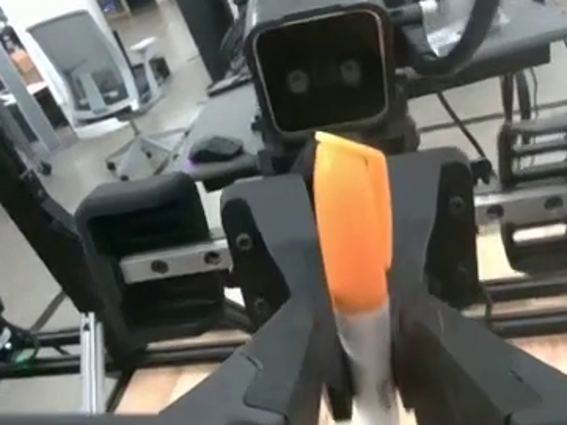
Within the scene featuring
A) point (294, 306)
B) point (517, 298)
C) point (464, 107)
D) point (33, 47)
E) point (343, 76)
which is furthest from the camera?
point (33, 47)

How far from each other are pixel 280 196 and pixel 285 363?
94 mm

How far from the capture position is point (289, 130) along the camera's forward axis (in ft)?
0.607

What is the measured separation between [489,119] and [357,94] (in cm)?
280.1

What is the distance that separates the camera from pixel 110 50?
3.097 metres

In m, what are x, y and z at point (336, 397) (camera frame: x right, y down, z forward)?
(0.011, 0.039, 0.106)

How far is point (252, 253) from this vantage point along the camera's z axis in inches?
6.54

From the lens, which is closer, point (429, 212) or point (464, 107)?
point (429, 212)

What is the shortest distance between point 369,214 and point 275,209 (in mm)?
68

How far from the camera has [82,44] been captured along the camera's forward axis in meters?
3.066

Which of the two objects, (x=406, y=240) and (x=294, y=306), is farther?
(x=406, y=240)

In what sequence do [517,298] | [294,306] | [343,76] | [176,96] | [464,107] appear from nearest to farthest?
[294,306], [343,76], [517,298], [464,107], [176,96]

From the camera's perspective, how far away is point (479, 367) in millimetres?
68

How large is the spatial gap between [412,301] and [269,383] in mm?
41

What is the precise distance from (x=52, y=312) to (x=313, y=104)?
99.31 inches

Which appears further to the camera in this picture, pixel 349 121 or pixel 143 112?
pixel 143 112

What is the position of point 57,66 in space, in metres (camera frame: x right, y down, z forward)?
(-1.377, -0.893, 3.183)

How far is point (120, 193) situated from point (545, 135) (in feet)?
0.469

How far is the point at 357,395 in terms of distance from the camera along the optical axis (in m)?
0.108

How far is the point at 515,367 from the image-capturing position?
0.067 meters

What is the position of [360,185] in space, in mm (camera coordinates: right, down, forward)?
(14, -5, 92)

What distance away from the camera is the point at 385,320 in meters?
0.102

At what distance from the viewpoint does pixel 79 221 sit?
0.178 m
